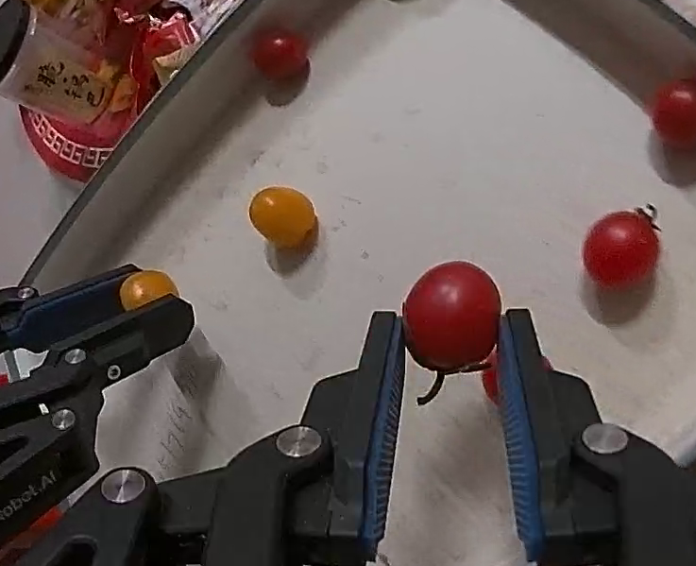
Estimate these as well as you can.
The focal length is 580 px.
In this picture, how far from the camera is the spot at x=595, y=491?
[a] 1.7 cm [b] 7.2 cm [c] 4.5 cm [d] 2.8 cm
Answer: [b] 7.2 cm
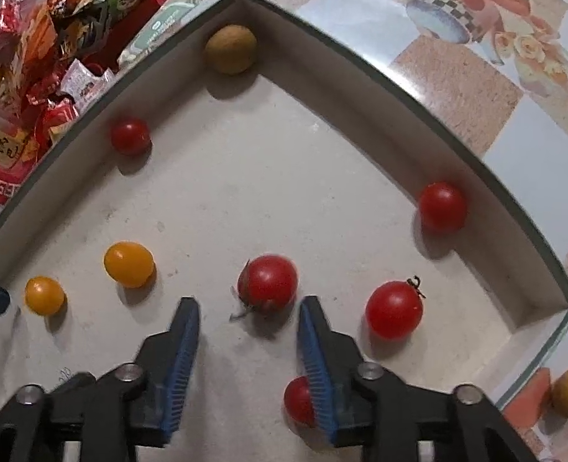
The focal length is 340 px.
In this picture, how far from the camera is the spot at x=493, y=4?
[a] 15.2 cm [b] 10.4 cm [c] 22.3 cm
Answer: [a] 15.2 cm
